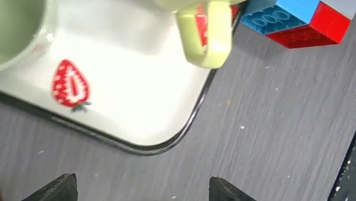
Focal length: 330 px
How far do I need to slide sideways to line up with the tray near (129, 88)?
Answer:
left 1.3 cm
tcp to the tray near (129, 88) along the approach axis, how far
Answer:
about 13.6 cm
